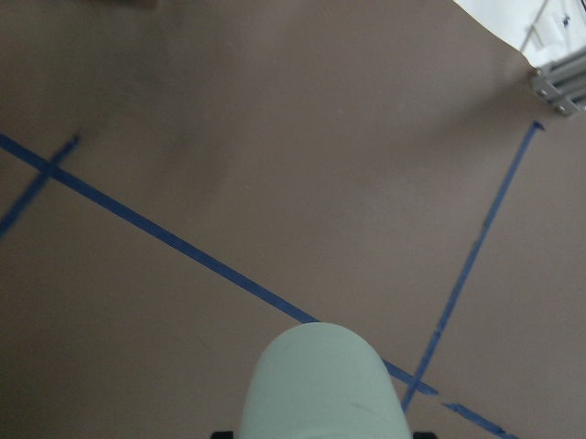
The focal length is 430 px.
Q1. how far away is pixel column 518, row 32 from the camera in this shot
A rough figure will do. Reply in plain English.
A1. Maybe 656mm.

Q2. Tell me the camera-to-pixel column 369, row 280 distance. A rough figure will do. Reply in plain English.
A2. About 431mm from the camera.

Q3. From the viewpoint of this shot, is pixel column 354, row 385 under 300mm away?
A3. yep

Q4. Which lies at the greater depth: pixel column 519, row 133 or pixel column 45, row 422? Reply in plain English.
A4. Farther: pixel column 519, row 133

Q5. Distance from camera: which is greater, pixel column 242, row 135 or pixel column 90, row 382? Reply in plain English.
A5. Looks like pixel column 242, row 135.

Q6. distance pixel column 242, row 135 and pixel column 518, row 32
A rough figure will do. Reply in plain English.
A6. ~516mm

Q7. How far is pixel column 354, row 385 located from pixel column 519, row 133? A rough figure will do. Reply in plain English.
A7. It comes to 476mm.

